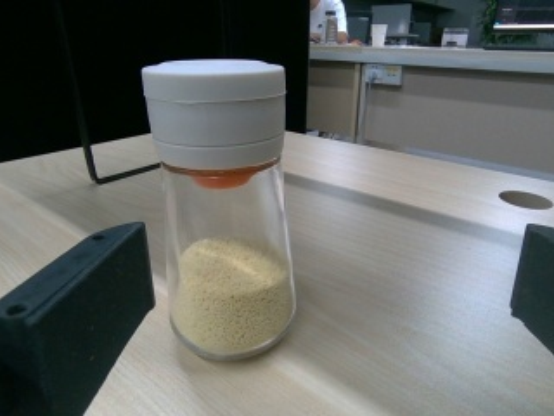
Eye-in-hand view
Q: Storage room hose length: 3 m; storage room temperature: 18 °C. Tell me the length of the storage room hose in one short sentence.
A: The storage room hose is 3 m long.
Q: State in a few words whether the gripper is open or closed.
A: The gripper is open.
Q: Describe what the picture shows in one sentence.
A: A clear jar with a whitish-grey lid, partly filled with pale yellow granules, stands on a light wooden table between two dark gripper fingers, with an office-like room behind it.
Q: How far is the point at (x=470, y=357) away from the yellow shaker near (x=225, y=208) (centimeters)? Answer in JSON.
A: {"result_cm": 14.6}
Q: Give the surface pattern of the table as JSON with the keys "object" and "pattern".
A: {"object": "table", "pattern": "wood grain"}
